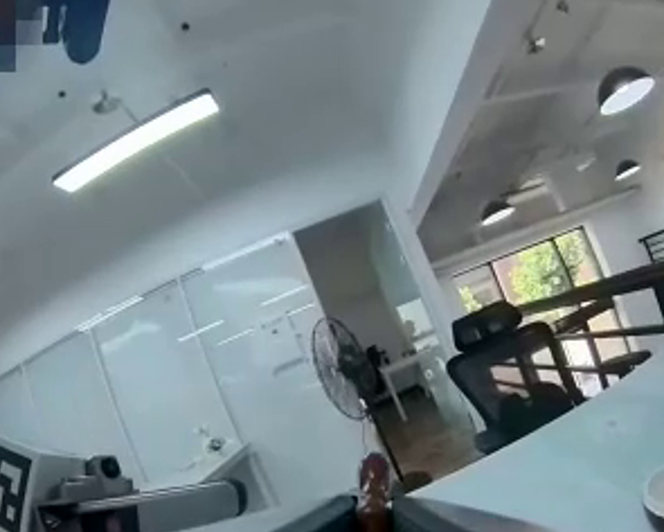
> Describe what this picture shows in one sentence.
A tilted view of a bright white office with glass partitions, a standing fan, a black office chair, white tabletops and ceiling lights, with part of a gripper at the bottom edge.
> Is the spot at (154, 483) in front of the spot at (313, 102), as seen from the camera? Yes or no?
yes
> If I'm looking through this camera, how far away is the spot at (187, 244)? Use m. Just the number.
3.16
> For the spot at (372, 492) and the spot at (383, 59), whose distance to the camera is larger?
spot at (383, 59)
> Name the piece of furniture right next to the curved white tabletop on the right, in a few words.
a black mesh office chair
> Estimate the true distance between the spot at (154, 483) and the spot at (372, 492). Use m. Just the number.
3.43
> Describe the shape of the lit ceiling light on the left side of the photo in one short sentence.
It is a long, narrow rectangular bar.
